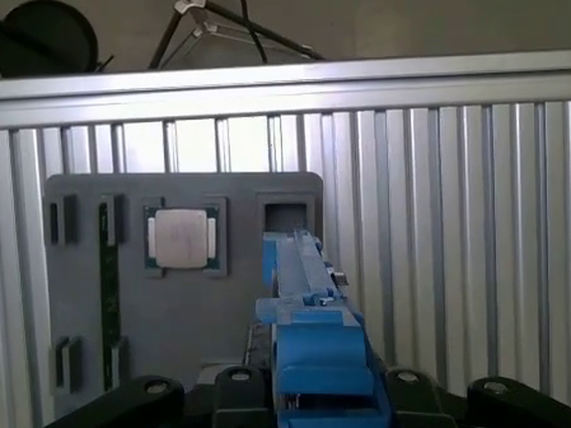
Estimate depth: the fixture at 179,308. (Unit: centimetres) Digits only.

37.5

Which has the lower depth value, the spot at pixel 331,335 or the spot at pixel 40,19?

spot at pixel 331,335

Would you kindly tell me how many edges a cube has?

Twelve edges.

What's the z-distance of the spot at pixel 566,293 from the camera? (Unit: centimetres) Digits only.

39.6

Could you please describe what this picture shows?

A blue gripper reaches toward a grey board holding a square chip and a narrow green strip, with a ridged metallic panel behind it.

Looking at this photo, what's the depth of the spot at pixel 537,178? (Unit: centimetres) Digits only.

39.0

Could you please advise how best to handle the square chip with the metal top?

Gently, by its edges.

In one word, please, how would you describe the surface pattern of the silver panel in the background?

Ridged

